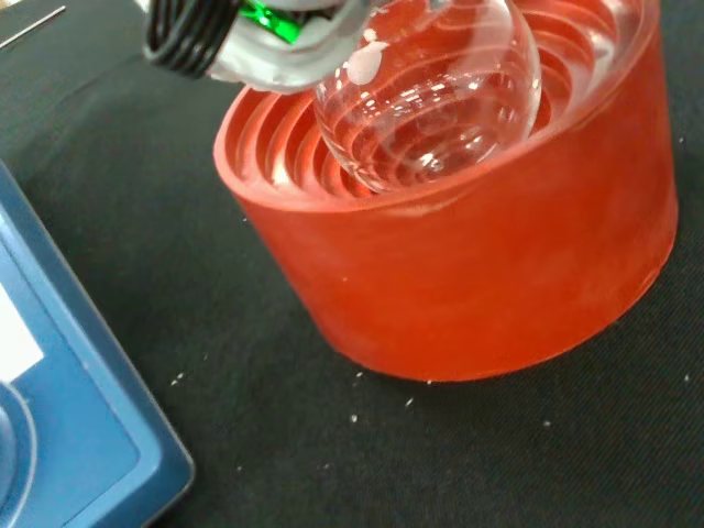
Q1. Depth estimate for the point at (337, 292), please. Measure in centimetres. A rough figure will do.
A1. 13 cm

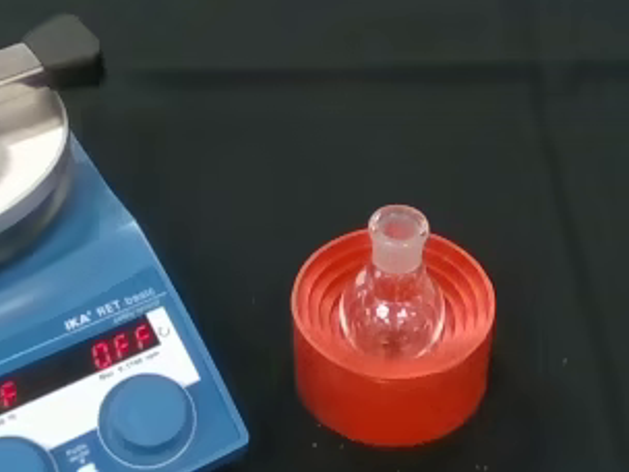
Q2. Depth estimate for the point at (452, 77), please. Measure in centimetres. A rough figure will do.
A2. 78 cm

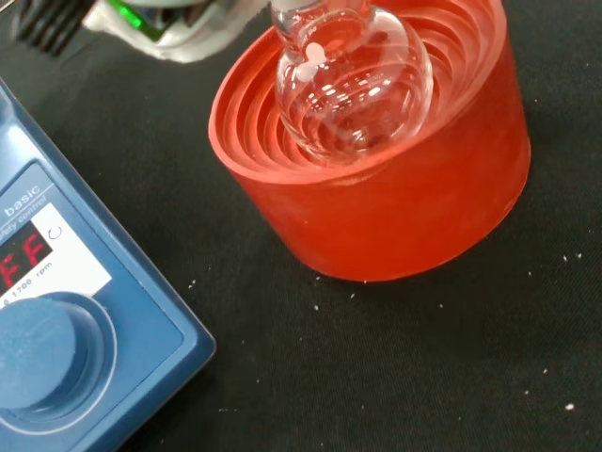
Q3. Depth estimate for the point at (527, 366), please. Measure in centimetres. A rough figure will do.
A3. 15 cm

